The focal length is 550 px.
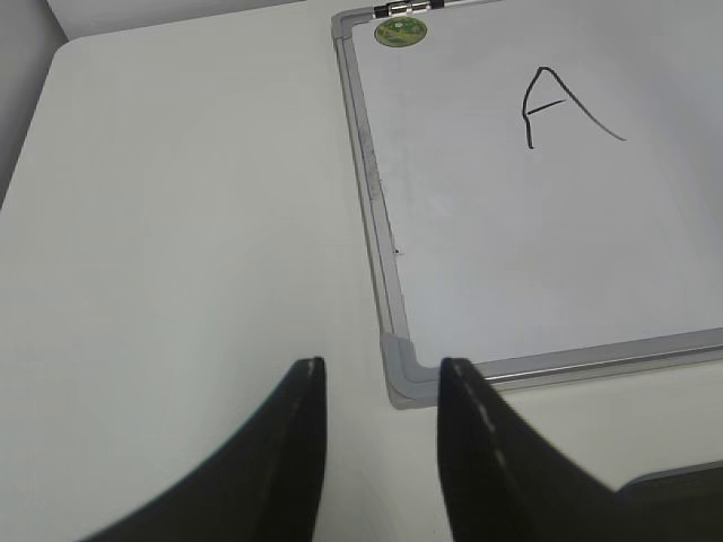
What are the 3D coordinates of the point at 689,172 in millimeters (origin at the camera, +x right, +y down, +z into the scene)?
(254, -62, 434)

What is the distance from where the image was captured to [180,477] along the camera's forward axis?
335 millimetres

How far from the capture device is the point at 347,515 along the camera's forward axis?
0.31m

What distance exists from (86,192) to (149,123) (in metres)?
0.10

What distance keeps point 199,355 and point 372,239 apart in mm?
150

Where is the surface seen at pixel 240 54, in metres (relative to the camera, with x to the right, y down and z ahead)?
(-0.131, -0.213, 0.601)

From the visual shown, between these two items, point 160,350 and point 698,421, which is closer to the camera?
point 698,421

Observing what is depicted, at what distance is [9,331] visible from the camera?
41.1 centimetres

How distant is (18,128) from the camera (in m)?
0.58

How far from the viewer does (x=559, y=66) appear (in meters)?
0.53

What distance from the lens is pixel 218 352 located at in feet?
1.26

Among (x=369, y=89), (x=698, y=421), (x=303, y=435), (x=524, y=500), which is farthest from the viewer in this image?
(x=369, y=89)

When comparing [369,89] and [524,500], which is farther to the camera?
[369,89]

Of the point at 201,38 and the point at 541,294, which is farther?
the point at 201,38

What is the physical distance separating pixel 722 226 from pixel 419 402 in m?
0.26

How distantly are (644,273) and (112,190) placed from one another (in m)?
0.43

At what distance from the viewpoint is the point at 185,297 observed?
0.41 m

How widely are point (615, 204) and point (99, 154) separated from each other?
17.72 inches

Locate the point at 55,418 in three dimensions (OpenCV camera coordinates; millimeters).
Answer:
(-199, 108, 365)

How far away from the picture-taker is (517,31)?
0.57 m

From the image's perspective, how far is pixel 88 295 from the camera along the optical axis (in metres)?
0.42

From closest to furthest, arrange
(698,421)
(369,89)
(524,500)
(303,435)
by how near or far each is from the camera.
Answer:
1. (524,500)
2. (303,435)
3. (698,421)
4. (369,89)

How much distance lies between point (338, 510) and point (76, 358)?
0.21m
